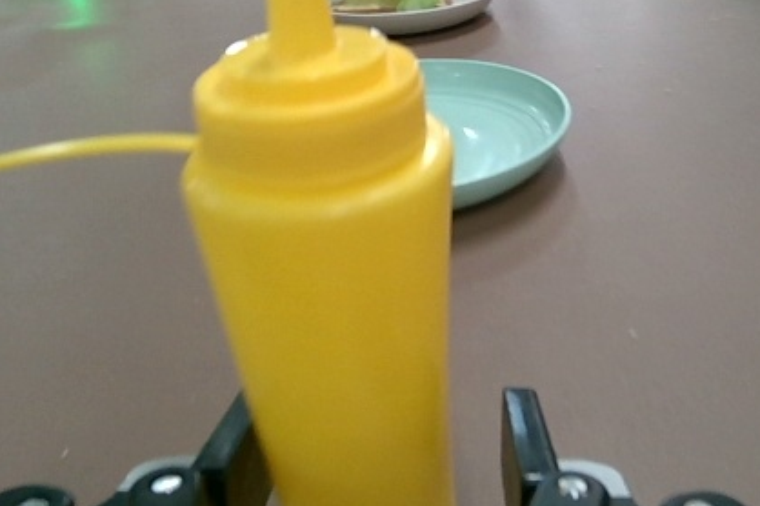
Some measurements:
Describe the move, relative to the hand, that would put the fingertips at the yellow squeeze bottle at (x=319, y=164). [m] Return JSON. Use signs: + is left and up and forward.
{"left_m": 0.007, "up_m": 0.067, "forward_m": -0.055}

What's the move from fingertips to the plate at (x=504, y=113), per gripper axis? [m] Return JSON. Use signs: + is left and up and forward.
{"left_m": -0.055, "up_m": 0.060, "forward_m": 0.293}

